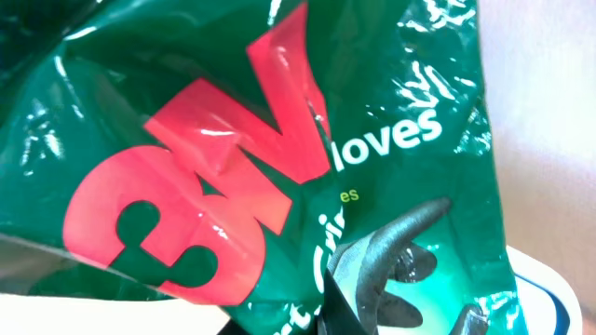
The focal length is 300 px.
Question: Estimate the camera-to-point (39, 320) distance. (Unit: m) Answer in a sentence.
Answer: That's 0.20 m.

